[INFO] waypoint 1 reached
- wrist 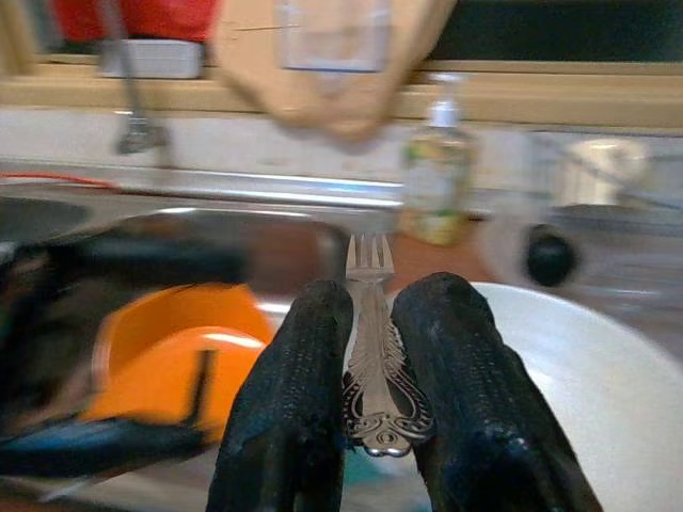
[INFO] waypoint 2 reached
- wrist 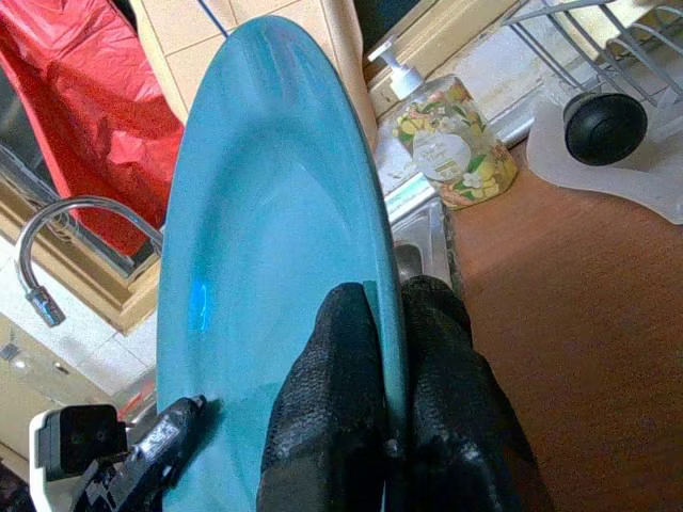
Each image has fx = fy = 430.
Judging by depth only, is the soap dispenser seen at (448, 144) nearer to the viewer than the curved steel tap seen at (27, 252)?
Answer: Yep.
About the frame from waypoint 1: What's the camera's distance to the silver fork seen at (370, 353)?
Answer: About 0.089 meters.
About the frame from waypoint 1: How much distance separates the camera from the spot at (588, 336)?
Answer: About 0.246 meters.
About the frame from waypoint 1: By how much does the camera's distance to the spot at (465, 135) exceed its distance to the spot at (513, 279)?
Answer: About 0.078 meters.
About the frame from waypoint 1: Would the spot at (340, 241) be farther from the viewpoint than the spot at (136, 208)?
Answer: Nope.
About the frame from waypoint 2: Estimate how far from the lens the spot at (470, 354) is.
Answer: About 0.067 meters.
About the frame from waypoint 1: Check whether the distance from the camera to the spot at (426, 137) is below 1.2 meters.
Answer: Yep.
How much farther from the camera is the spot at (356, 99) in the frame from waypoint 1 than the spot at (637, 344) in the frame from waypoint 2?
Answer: 0.374 meters.
